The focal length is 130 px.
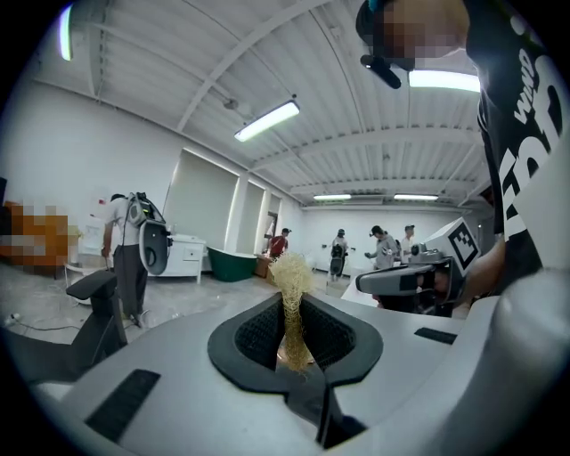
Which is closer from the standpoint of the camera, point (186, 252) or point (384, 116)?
point (384, 116)

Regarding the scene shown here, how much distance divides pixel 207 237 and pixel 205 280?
97.6 cm

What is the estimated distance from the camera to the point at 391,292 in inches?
5.28

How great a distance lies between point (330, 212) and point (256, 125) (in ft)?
13.236

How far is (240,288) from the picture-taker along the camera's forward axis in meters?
2.326

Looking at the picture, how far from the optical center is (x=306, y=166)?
307.1 centimetres

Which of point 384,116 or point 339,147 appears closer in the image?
point 384,116

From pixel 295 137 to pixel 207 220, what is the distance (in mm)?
2474

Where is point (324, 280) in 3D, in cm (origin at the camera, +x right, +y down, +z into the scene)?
(103.5, 154.7, 376.0)

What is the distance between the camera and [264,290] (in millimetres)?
2419

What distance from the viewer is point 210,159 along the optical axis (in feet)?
8.449

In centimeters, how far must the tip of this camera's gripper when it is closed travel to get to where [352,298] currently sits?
134.2

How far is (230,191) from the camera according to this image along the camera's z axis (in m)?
3.116

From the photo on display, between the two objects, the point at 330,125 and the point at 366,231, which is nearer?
the point at 330,125

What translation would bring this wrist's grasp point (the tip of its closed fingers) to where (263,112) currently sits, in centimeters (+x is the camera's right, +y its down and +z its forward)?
(-40.5, -180.2, 156.9)

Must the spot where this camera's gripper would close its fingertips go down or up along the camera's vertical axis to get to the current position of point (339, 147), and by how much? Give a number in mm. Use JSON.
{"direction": "up", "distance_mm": 1397}

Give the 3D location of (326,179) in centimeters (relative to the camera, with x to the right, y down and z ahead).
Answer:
(104.0, -134.8, 361.1)

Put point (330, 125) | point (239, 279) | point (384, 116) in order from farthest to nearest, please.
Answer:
point (239, 279), point (330, 125), point (384, 116)

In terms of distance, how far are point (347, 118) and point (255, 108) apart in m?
1.372

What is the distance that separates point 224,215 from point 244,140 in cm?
181.0

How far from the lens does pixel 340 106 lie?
1406mm

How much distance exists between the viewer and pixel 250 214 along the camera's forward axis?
365.1 cm

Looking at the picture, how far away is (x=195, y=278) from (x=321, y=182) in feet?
12.836

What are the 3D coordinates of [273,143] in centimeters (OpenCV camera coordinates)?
(-30.7, -166.6, 243.7)

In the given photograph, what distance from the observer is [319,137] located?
2111 millimetres

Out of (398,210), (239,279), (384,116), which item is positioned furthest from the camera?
(398,210)

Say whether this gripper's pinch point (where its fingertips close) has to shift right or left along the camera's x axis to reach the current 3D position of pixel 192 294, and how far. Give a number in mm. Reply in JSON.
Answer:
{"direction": "left", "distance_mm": 1431}
